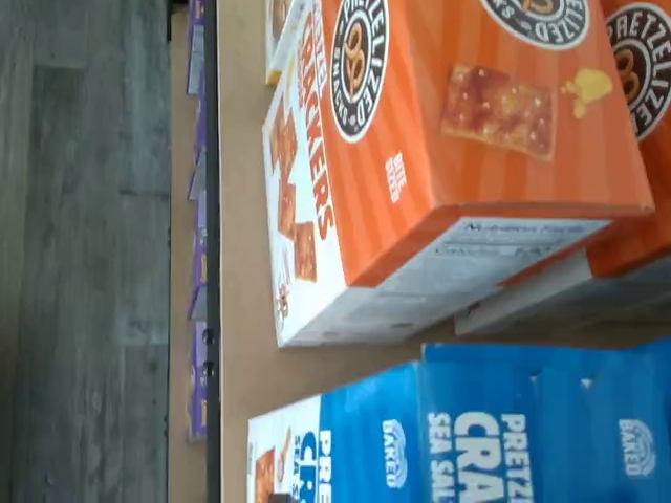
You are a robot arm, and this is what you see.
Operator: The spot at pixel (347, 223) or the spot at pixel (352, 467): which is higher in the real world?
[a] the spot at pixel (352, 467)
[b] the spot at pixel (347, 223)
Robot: a
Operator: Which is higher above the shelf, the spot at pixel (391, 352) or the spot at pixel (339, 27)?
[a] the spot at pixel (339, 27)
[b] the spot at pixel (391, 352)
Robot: a
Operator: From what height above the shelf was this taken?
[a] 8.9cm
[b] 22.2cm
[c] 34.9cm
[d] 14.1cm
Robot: c
